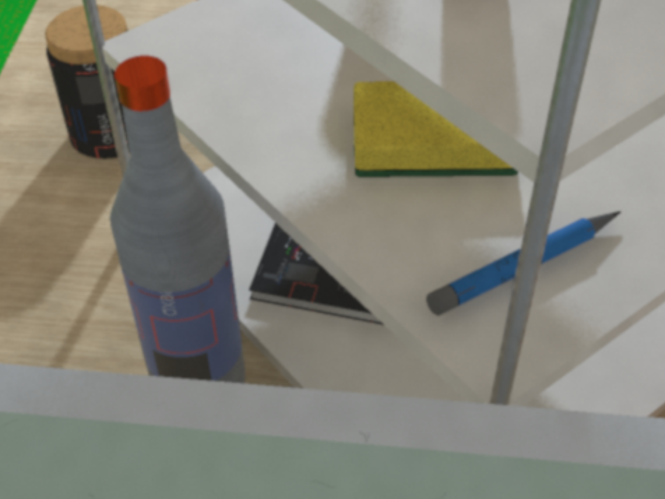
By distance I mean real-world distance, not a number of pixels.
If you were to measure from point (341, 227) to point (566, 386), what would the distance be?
248 millimetres

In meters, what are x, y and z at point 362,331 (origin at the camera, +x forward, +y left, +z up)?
(0.796, -0.024, -0.066)

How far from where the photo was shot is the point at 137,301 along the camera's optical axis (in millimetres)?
670

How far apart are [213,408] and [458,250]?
30.3cm

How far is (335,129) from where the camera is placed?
68.9 centimetres

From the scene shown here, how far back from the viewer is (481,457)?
0.327m

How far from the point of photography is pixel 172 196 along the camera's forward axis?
1.994 feet

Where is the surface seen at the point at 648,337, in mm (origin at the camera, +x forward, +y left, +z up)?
(791, -248, -69)

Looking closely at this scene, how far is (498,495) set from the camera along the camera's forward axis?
344 millimetres

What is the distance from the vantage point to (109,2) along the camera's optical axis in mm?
1140

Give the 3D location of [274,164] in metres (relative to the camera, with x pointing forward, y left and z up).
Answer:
(0.666, 0.039, 0.057)

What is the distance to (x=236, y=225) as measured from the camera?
0.877m

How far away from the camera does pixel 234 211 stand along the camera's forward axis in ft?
2.915

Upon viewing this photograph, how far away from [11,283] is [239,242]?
0.666 feet

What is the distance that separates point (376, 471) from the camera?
1.118 ft
